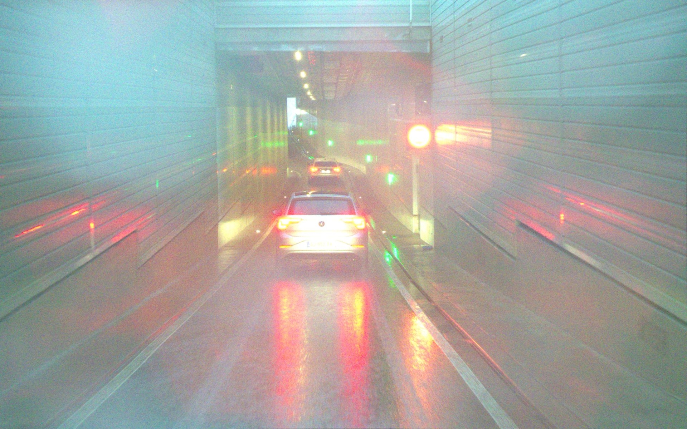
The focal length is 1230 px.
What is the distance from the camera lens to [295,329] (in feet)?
69.8

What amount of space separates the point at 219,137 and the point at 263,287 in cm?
539

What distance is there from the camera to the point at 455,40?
79.9ft

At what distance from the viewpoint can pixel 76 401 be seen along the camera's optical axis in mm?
8805

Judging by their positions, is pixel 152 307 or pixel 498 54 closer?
pixel 152 307

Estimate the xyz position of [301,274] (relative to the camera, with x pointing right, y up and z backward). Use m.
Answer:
(-0.70, -1.11, -21.29)

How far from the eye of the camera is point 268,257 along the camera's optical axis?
21218 millimetres

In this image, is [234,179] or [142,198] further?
[234,179]

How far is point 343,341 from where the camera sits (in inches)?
835

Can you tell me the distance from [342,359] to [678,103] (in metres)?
13.2

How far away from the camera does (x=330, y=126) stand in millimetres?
21147

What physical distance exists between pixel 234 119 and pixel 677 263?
21.7 meters

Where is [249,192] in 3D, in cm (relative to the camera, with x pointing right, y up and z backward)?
(-257, 50, -3441)

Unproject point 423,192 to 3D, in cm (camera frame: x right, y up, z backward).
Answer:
(229, 48, -3403)

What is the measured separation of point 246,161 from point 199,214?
37.9ft

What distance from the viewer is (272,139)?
46.2 meters

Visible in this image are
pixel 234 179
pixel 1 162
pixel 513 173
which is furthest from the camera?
pixel 234 179

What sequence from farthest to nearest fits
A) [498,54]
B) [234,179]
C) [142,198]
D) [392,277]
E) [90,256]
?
[234,179], [392,277], [498,54], [142,198], [90,256]

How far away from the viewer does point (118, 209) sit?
13.7m

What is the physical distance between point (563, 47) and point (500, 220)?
5.52 metres

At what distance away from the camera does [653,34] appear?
931cm

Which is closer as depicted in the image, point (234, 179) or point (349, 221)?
point (349, 221)

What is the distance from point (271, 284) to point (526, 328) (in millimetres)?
8055
